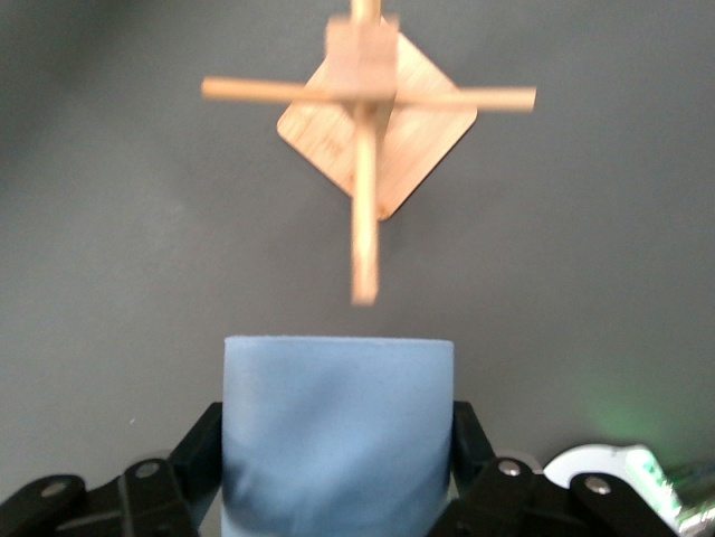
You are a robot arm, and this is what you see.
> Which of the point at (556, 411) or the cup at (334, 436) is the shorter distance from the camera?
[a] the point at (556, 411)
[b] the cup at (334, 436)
b
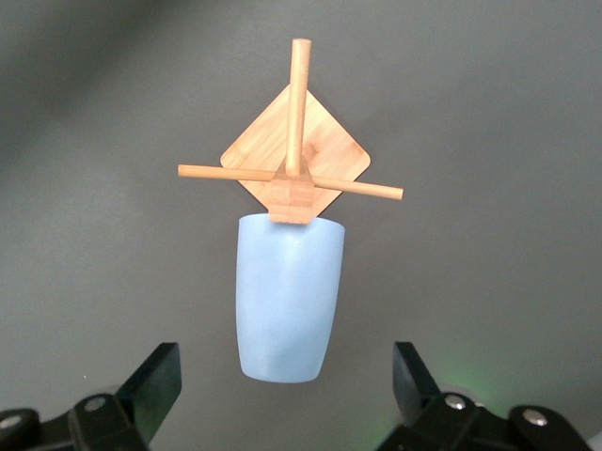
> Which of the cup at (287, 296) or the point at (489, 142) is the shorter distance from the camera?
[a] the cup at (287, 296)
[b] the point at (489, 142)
a
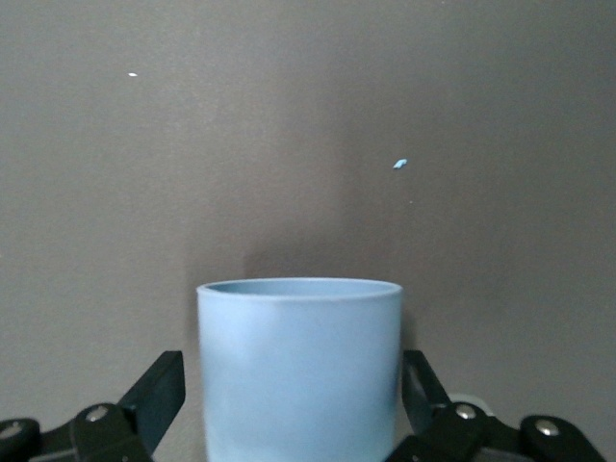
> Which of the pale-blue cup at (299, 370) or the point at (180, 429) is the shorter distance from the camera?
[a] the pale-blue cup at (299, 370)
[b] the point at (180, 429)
a
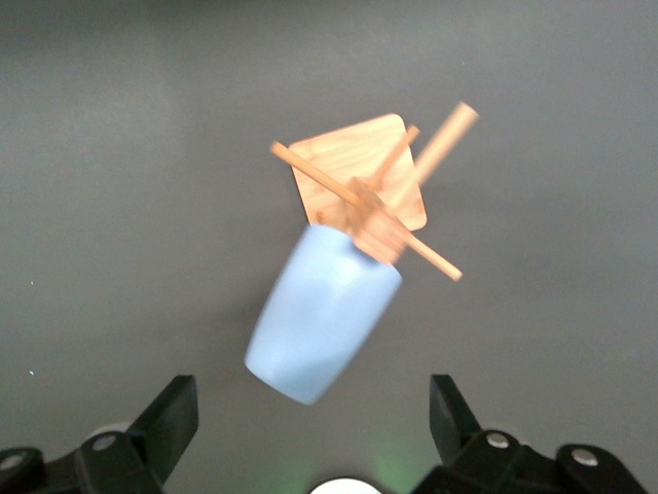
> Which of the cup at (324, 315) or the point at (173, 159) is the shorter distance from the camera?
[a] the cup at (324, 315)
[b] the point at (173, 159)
a
